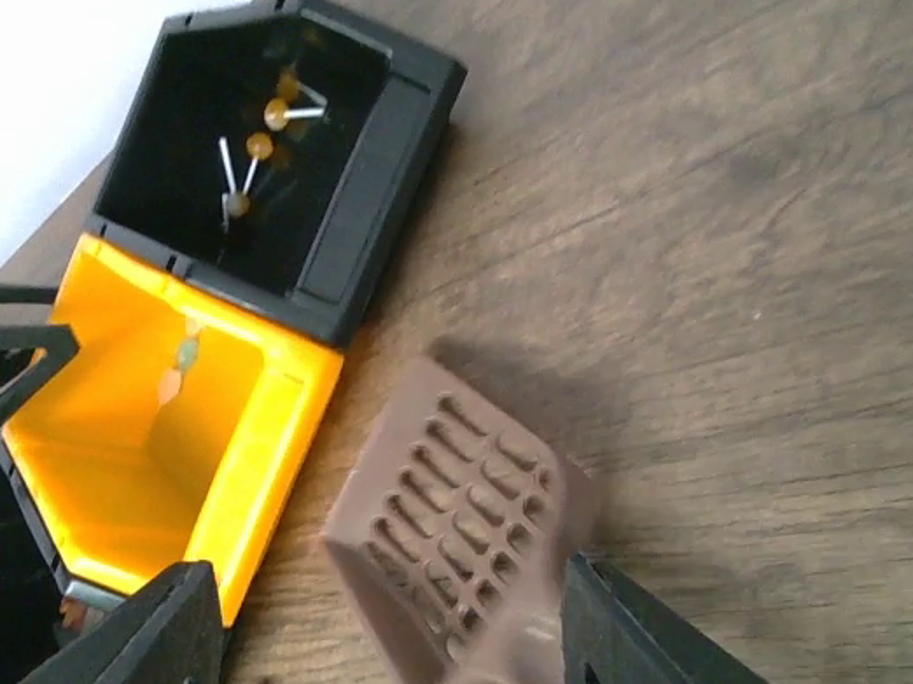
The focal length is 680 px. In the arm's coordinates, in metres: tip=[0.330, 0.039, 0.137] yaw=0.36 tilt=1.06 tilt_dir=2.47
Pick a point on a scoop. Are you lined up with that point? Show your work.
Scoop: at (457, 522)
Going straight down, the gripper lands at: (707, 623)
Offset right in the picture ≈ -0.067 m
Offset up in the picture ≈ 0.032 m
Picture right, in the arm's axes = (cos(yaw), sin(yaw)) = (cos(0.36), sin(0.36)) = (0.936, 0.352)
Picture up, in the arm's axes = (-sin(yaw), cos(yaw)) = (-0.352, 0.936)
Move = offset right * picture right + offset up * picture up = -0.067 * (0.936, 0.352) + 0.032 * (-0.352, 0.936) = (-0.074, 0.006) m
Goal = tip + move = (0.330, 0.039) + (-0.074, 0.006) = (0.256, 0.045) m
Length of the move = sqrt((-0.074)^2 + 0.006^2) = 0.074 m
Lined up (within 0.02 m)? 0.074 >= 0.02, so no
